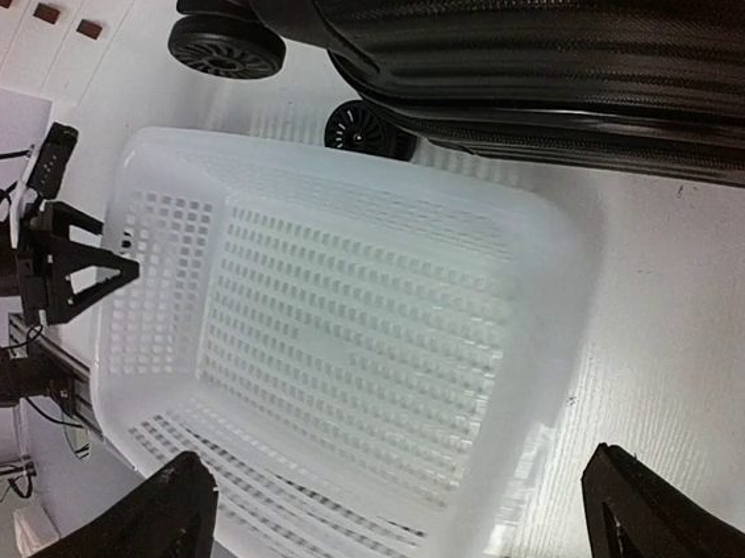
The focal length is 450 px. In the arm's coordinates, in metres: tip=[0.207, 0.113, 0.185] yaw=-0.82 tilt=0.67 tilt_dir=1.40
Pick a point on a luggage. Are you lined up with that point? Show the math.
Luggage: at (578, 15)
Going straight down, the gripper lands at: (537, 353)
Gap right in the picture ~ 0.042 m
Gap up in the picture ~ 0.104 m
Picture right, in the arm's axes = (cos(yaw), sin(yaw)) = (cos(-0.82), sin(-0.82)) = (0.682, -0.731)
Picture up, in the arm's axes = (-sin(yaw), cos(yaw)) = (0.731, 0.682)
Move = gap right * picture right + gap up * picture up = 0.042 * (0.682, -0.731) + 0.104 * (0.731, 0.682) = (0.105, 0.040) m
Target = tip + move = (0.207, 0.113) + (0.105, 0.040) = (0.312, 0.153) m
Length of the move = sqrt(0.105**2 + 0.040**2) = 0.112 m
Lined up (within 0.02 m)? 0.112 >= 0.02, so no
